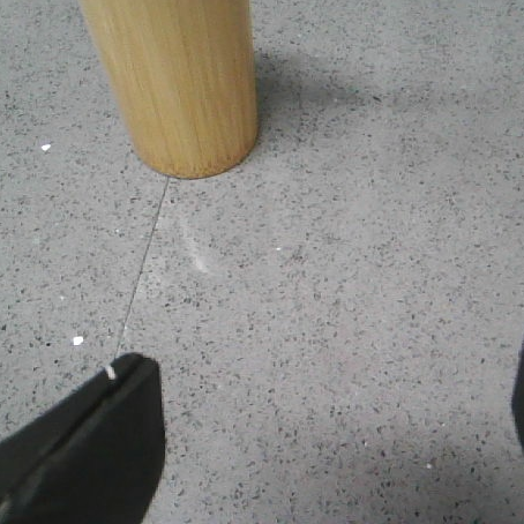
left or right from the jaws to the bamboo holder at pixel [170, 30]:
Left
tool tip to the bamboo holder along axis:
17.2 centimetres
